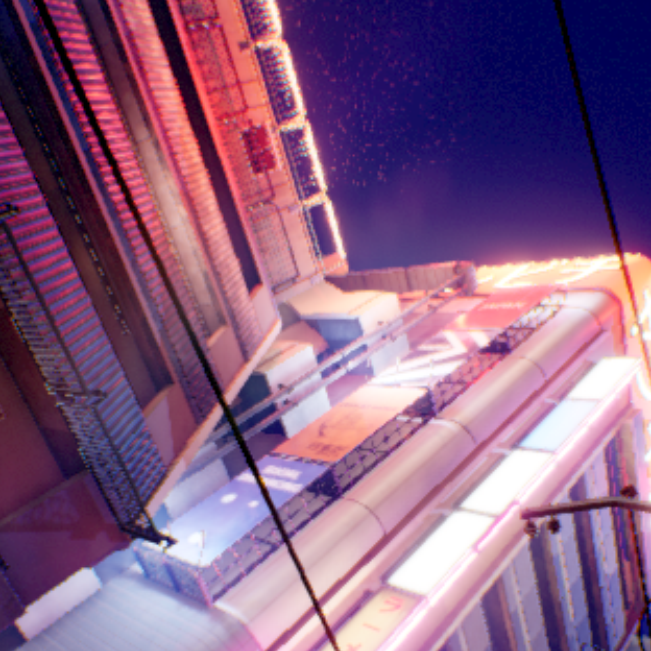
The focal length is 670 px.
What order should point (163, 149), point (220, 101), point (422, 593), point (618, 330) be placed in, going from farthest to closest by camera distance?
1. point (618, 330)
2. point (220, 101)
3. point (163, 149)
4. point (422, 593)

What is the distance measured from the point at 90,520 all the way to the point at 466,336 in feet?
52.2

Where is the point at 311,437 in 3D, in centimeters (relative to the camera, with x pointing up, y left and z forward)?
(-332, 37, 1912)

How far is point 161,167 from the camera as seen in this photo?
16.8 m

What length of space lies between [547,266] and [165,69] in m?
20.5

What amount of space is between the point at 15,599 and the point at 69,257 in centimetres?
541

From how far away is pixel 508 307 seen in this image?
2510 centimetres

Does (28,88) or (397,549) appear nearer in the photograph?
(28,88)

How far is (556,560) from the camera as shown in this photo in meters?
22.9

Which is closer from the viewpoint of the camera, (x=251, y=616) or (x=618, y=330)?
(x=251, y=616)

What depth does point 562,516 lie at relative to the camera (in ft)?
75.9

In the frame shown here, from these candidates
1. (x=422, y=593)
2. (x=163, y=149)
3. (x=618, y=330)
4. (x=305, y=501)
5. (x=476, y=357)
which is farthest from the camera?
(x=618, y=330)

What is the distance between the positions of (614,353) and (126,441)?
69.7ft

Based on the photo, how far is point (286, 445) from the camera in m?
19.1

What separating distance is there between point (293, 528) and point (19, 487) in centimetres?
739

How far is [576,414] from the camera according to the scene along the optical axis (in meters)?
21.3

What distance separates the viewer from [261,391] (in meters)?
22.0

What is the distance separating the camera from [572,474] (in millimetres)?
23464

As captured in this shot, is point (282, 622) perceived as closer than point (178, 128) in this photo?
Yes

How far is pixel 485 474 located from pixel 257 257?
9.45 meters

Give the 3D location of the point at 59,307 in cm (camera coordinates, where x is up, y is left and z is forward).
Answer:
(18, 408, 1066)

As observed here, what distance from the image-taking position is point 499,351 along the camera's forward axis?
23.5m

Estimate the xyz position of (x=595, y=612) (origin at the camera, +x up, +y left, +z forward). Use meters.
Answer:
(-12.44, -11.78, 26.85)
